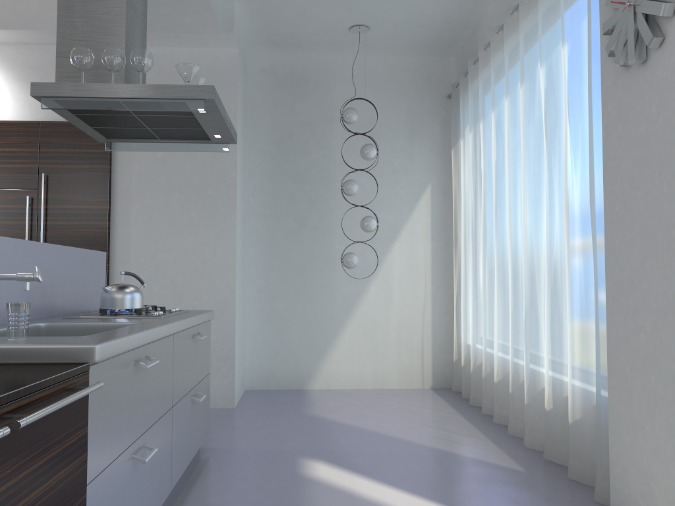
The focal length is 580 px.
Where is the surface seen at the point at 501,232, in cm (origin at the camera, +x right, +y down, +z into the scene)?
(126, -16, 450)

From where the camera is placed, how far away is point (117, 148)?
388cm

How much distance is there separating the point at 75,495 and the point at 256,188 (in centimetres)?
463

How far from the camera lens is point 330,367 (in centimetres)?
602

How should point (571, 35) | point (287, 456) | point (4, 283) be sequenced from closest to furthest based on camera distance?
point (4, 283), point (571, 35), point (287, 456)

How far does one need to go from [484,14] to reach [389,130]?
58.6 inches

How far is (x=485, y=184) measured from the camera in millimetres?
4853

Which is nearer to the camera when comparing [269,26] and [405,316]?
[269,26]

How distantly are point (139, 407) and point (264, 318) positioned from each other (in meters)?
3.74

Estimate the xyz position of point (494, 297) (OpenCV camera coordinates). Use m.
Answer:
(1.27, 0.36, 4.75)

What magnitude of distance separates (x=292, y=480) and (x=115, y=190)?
123 inches

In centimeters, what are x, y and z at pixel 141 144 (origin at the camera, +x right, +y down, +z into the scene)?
(-131, -72, 389)

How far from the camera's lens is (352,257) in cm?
536

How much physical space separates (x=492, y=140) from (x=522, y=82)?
28.1 inches

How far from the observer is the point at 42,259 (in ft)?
9.82

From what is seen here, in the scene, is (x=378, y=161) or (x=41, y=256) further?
(x=378, y=161)

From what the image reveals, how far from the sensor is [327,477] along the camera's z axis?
3.28 m

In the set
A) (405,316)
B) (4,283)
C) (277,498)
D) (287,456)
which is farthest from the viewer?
(405,316)

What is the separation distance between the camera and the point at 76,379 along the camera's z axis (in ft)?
5.43

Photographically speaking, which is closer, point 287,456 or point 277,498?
point 277,498

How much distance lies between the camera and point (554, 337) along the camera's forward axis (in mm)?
3502

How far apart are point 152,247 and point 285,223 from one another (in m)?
1.45

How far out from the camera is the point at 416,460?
3.60m
